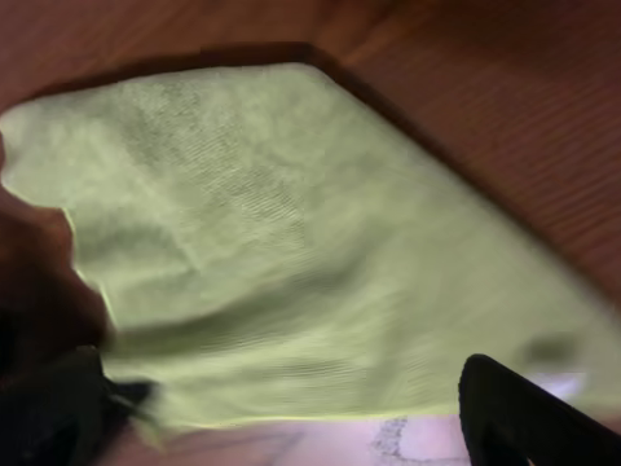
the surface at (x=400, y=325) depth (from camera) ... 9.4 in.
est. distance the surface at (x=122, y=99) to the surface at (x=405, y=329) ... 8.5 in.
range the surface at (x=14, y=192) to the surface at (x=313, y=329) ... 8.8 in.
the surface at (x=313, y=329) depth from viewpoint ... 9.8 in.
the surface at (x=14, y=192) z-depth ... 10.8 in.
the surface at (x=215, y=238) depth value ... 9.9 in.
